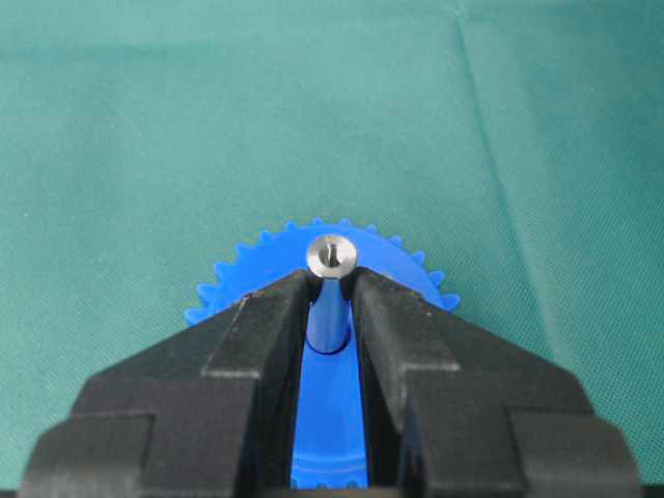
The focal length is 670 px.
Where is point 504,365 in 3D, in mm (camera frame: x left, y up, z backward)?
(-24, -15, -91)

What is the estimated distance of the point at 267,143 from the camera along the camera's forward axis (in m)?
0.255

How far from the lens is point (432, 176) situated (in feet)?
0.822

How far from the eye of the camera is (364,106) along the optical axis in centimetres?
26.3

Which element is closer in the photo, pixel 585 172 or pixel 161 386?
pixel 161 386

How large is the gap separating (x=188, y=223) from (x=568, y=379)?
176 mm

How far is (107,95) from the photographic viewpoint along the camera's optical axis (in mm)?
264

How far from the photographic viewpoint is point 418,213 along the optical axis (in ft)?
0.800

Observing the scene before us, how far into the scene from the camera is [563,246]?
239 mm

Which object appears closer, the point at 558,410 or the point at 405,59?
the point at 558,410

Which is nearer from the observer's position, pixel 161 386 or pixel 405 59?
pixel 161 386

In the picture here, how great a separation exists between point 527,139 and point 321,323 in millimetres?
132

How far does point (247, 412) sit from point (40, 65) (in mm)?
237

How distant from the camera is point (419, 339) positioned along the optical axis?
101 mm

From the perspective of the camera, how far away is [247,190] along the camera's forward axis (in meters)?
0.247

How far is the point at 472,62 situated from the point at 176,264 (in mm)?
142

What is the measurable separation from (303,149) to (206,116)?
40mm

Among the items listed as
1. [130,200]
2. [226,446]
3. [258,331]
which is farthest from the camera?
[130,200]

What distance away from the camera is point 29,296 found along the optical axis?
0.229 meters

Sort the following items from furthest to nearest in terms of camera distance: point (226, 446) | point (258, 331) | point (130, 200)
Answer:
point (130, 200) → point (258, 331) → point (226, 446)

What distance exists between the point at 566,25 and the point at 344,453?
0.206 metres

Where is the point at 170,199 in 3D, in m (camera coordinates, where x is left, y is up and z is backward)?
(0.057, 0.021, -0.245)

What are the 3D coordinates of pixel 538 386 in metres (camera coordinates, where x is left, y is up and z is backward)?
(-0.027, -0.016, -0.085)
